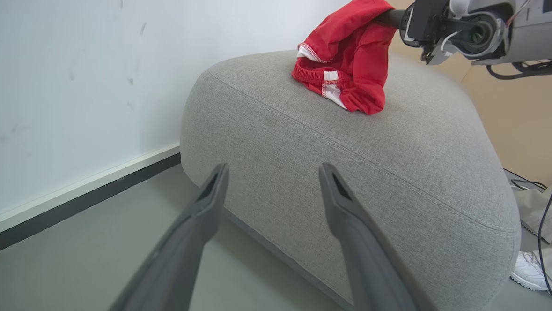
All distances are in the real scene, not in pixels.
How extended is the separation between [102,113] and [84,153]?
82 mm

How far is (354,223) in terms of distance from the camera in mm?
79

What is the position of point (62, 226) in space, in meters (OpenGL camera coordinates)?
(-0.404, -0.135, -0.401)

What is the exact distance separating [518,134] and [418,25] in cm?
140.6

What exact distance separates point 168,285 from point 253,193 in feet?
1.008

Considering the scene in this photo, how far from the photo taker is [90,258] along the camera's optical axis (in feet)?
1.238

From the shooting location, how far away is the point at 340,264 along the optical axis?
1.058 ft

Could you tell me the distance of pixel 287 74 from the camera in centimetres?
37.8

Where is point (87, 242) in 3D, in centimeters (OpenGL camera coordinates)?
(-34.8, -16.0, -39.6)

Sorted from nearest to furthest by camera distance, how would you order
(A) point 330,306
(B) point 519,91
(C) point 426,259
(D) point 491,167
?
(C) point 426,259
(D) point 491,167
(A) point 330,306
(B) point 519,91

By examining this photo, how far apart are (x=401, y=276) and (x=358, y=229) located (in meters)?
0.019

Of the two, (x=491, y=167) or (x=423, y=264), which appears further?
(x=491, y=167)

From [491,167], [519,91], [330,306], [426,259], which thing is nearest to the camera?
[426,259]

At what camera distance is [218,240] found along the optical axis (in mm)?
477

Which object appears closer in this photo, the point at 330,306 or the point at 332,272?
the point at 332,272

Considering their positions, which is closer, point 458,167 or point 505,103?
point 458,167

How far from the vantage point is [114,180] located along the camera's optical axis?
46.6 centimetres

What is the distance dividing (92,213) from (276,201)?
39.1cm

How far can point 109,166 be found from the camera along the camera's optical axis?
0.451 meters

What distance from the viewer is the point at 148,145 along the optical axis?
1.667 feet

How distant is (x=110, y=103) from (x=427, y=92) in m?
0.629

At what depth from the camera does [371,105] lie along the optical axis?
12.55 inches

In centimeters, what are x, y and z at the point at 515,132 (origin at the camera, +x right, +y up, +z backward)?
(125.0, 12.1, -114.1)
